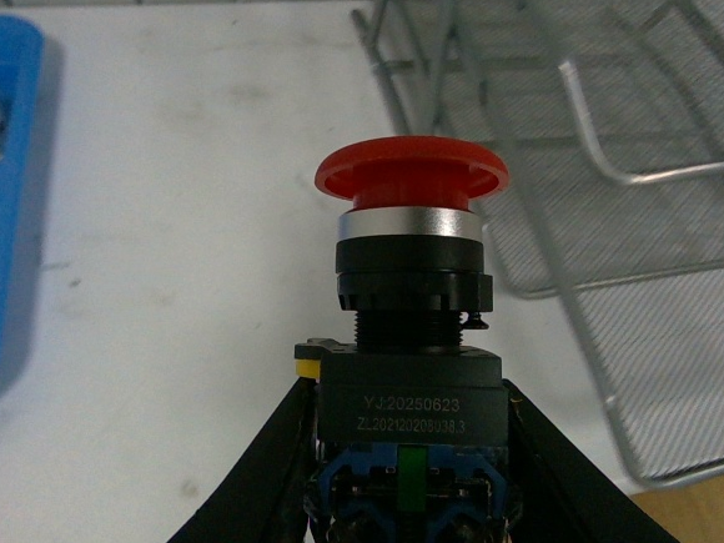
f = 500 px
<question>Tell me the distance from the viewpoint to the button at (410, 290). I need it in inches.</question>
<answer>3.2 in</answer>
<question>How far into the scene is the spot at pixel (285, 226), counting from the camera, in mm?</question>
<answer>358 mm</answer>
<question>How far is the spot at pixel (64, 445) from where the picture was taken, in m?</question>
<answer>0.271 m</answer>
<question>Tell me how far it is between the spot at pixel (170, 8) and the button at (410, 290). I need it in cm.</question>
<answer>48.1 cm</answer>
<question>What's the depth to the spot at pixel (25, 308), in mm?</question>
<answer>303 mm</answer>
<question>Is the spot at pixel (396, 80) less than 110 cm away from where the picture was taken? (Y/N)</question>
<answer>Y</answer>
